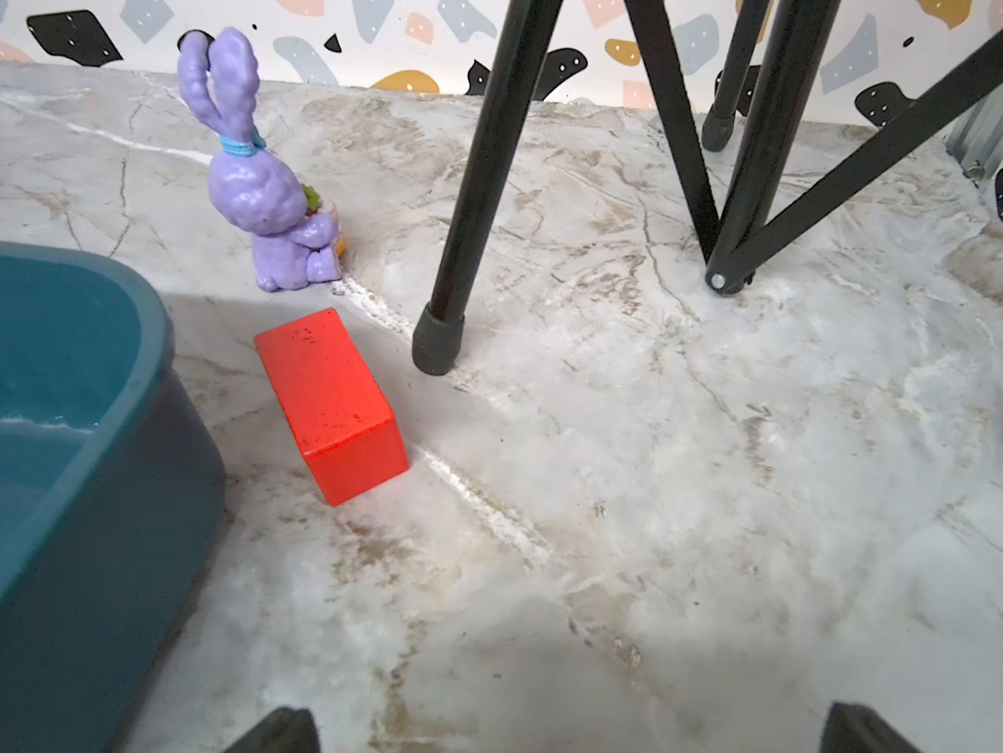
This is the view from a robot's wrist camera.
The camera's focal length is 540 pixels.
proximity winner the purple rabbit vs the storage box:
storage box
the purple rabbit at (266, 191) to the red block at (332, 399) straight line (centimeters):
9
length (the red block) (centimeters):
6
